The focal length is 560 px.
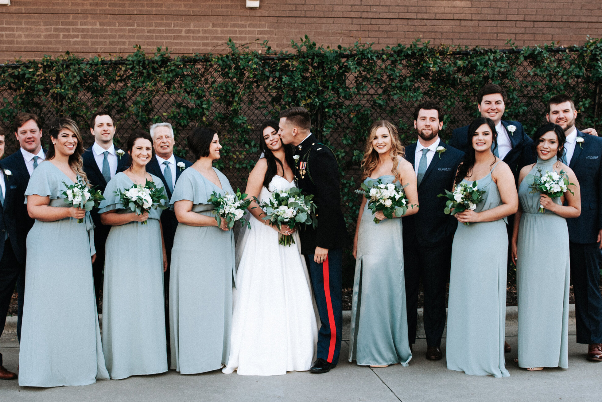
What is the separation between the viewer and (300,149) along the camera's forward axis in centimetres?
530

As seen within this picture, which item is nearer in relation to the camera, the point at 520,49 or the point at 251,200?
the point at 251,200

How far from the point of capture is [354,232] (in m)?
7.73

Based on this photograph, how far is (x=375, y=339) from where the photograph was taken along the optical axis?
532 cm

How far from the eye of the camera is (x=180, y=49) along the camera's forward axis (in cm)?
873

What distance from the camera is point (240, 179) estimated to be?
7.76 m

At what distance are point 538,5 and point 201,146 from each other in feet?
22.4

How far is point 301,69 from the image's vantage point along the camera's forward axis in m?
6.84

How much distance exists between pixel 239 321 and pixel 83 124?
11.5 feet

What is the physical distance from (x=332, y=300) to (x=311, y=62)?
3117 mm

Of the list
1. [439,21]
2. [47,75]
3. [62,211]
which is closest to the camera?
[62,211]

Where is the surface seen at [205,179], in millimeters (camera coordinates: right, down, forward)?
(-881, -200, 5094)

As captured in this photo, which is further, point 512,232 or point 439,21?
point 439,21

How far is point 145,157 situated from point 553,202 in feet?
12.3

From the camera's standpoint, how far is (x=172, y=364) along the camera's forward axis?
17.1 feet

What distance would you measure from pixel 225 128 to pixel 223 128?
0.02 m

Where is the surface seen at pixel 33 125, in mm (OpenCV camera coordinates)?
(-2626, -742, 5380)

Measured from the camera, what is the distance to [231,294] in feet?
17.1

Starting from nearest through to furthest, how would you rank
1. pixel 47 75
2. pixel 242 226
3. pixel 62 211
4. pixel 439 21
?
1. pixel 62 211
2. pixel 242 226
3. pixel 47 75
4. pixel 439 21

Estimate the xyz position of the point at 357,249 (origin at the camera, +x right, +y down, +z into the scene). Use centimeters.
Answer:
(55, 47, 546)

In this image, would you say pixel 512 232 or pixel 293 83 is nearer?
pixel 512 232

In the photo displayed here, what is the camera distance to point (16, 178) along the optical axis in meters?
5.05

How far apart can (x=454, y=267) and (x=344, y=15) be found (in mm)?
5168
